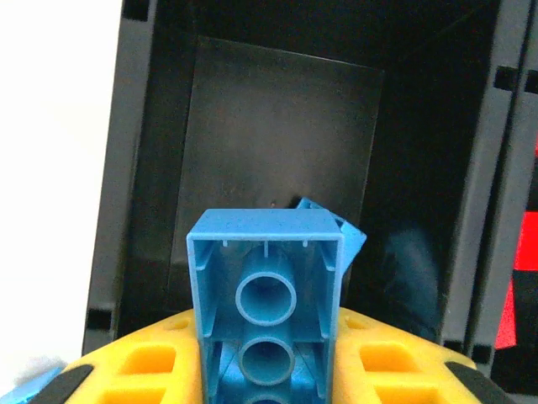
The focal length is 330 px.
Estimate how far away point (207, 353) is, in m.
0.07
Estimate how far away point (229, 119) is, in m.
0.17
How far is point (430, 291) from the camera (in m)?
0.11
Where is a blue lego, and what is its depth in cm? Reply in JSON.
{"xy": [267, 268], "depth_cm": 7.0}
